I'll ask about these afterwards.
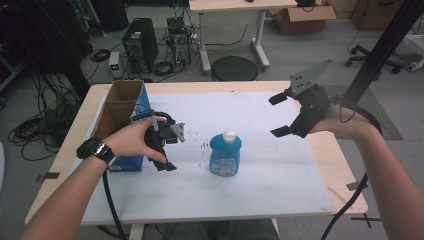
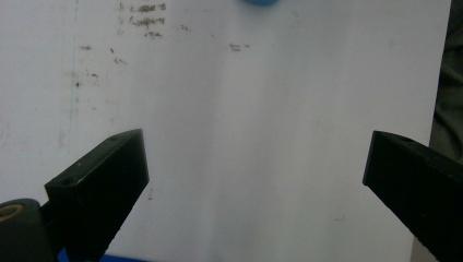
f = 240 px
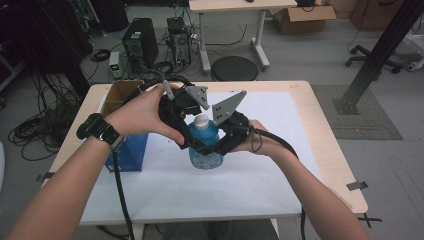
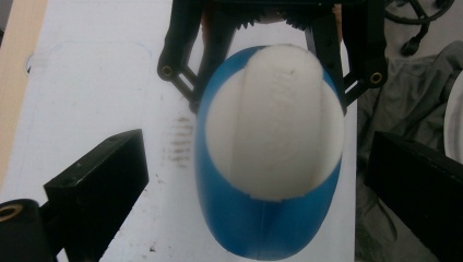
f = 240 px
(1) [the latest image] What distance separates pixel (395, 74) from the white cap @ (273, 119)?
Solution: That's roughly 0.468 metres.
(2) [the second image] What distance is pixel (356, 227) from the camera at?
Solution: I'd say 0.195 metres.
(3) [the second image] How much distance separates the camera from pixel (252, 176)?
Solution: Its depth is about 0.197 metres.
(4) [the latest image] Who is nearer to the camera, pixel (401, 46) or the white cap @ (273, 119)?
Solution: Closer: the white cap @ (273, 119)
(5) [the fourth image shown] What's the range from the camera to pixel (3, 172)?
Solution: Its depth is about 0.358 metres.
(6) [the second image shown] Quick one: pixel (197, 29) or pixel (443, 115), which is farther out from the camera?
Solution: pixel (443, 115)
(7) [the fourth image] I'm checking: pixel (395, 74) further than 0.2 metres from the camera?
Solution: Yes
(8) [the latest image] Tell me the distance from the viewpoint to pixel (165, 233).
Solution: It's 0.316 metres away.
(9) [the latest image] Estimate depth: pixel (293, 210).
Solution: Estimated at 0.064 metres.
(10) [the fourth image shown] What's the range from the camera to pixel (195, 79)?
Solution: That's 0.108 metres.
